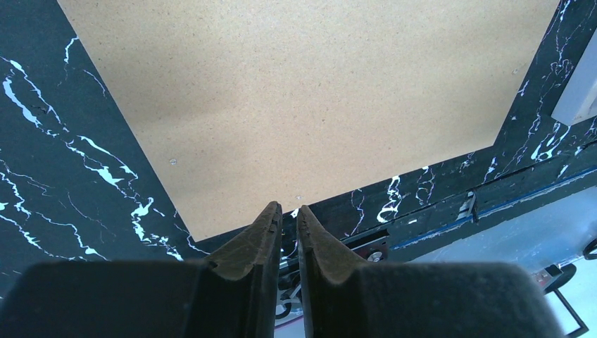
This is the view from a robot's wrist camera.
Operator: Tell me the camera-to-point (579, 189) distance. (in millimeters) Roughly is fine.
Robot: 484 millimetres
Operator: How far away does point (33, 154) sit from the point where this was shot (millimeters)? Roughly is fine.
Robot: 171 millimetres
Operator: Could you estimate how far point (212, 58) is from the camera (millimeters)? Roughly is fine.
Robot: 166 millimetres
